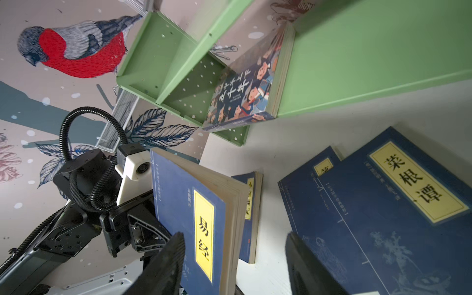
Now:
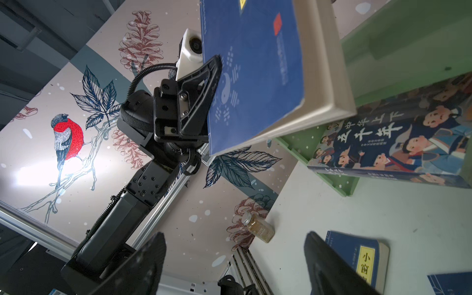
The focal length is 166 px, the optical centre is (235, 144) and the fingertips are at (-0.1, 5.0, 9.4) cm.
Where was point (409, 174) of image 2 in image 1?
[248, 117]
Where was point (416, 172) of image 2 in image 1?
[250, 114]
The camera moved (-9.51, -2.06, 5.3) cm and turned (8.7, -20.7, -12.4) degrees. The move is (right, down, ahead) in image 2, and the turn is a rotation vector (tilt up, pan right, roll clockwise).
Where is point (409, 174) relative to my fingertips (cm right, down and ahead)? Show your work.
Same point in image 1: (248, 117)
Lens distortion: small
Corrected for the turn = (248, 117) rotated by (-8.7, 20.7, 12.4) degrees = (316, 152)
Parallax in x = 316 − 409 = -93 px
Pixels from centre = 316 − 235 = 81 px
Depth = (focal length × move right − pixels from centre × move ahead) ÷ parallax = (166 × (-9.51) − 81 × 5.3) ÷ (-93) = (-1578.66 − 429.3) ÷ (-93) = -2007.96 ÷ (-93) = 21.6 cm
Right of the camera ≈ 22.7 cm
Down from the camera ≈ 3.6 cm
From the fingertips = (right, down, depth) − fingertips = (22.7, 3.6, 21.6) − (-0.1, 5.0, 9.4) = (22.8, -1.4, 12.2) cm
If I closed now, would that point be between the fingertips? no
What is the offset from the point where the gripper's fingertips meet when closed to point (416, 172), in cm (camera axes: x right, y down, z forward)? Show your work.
Same point in image 1: (250, 114)
Lens distortion: small
Corrected for the turn = (250, 114) rotated by (-8.7, 20.7, 12.4) degrees = (319, 149)
Parallax in x = 319 − 416 = -97 px
Pixels from centre = 319 − 235 = 84 px
Depth = (focal length × move right − pixels from centre × move ahead) ÷ parallax = (166 × (-9.51) − 84 × 5.3) ÷ (-97) = (-1578.66 − 445.2) ÷ (-97) = -2023.86 ÷ (-97) = 20.9 cm
Right of the camera ≈ 22.8 cm
Down from the camera ≈ 3.2 cm
From the fingertips = (right, down, depth) − fingertips = (22.8, 3.2, 20.9) − (-0.1, 5.0, 9.4) = (22.9, -1.8, 11.5) cm
If I closed now, would that point be between the fingertips? no
